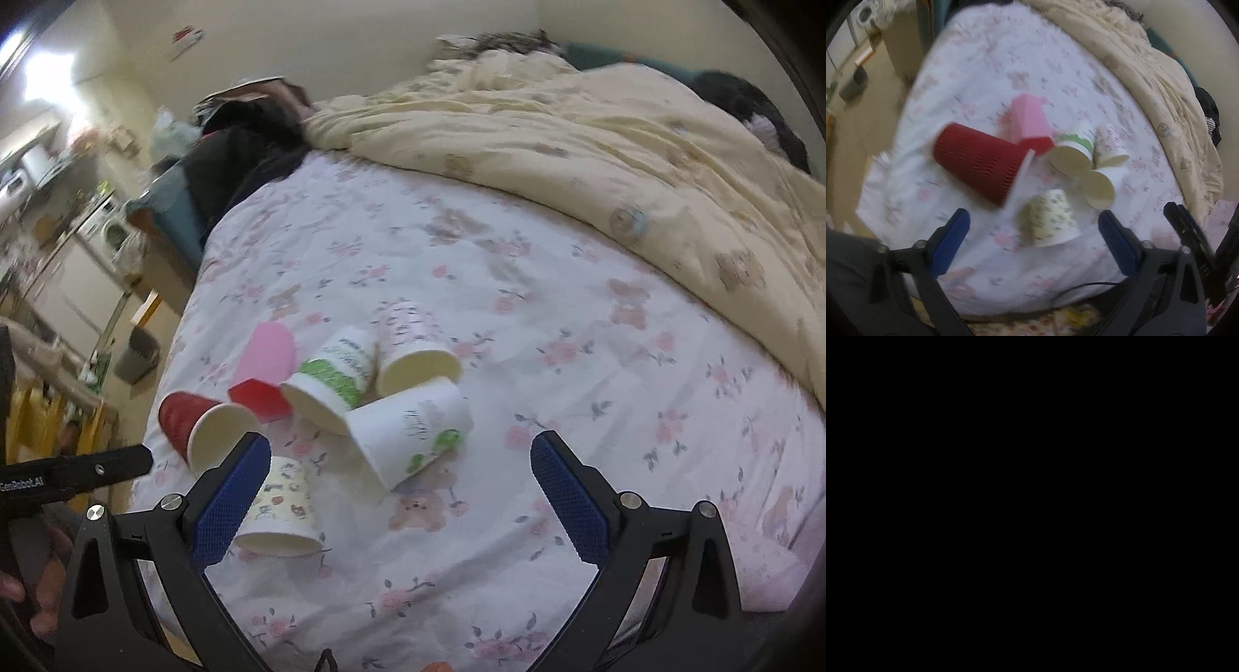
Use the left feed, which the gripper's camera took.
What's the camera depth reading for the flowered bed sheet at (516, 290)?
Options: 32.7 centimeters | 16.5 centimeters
32.7 centimeters
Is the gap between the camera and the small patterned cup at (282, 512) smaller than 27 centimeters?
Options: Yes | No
Yes
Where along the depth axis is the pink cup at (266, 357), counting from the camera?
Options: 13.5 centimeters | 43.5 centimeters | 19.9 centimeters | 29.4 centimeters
29.4 centimeters
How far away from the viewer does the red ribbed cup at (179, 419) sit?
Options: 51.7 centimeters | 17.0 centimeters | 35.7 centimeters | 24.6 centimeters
24.6 centimeters
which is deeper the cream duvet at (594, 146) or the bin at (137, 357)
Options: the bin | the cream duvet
the bin
